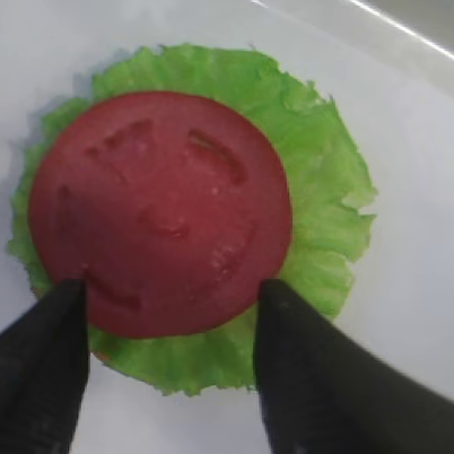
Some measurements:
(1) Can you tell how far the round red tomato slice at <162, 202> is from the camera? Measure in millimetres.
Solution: ~170mm
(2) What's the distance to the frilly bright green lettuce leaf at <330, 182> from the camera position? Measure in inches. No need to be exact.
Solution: ~7in
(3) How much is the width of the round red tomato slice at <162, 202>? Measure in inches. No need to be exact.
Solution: ~3in
